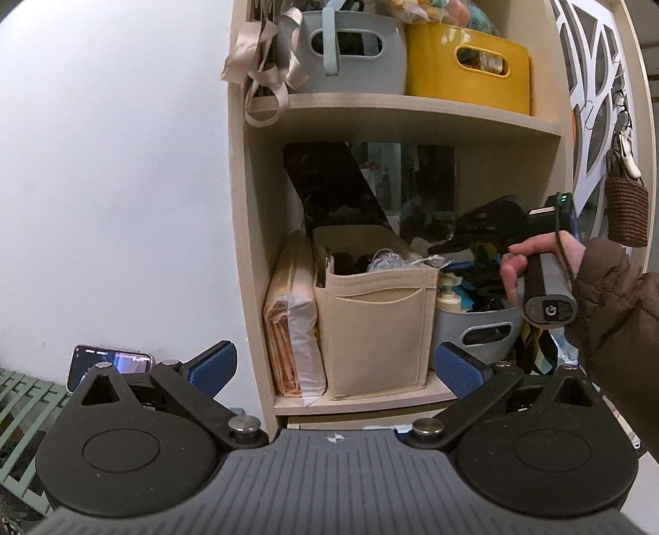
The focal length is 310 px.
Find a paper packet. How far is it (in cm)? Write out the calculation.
Location: (295, 325)
Endpoints: (263, 321), (317, 316)
Size in pixels = sqrt((317 - 263)**2 + (321 - 316)**2) = 54 px
Actual size ~ 6.2 cm
Depth = focal length * actual size / size in pixels = 310 * 6.2 / 54 = 35.6 cm
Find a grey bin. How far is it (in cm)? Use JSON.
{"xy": [478, 333], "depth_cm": 38.5}
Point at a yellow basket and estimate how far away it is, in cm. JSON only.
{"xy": [466, 70], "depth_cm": 30.1}
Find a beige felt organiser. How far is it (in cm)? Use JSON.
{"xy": [377, 329], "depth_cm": 34.9}
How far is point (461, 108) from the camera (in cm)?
28.2
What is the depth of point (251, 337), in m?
0.335
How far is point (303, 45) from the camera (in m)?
0.273
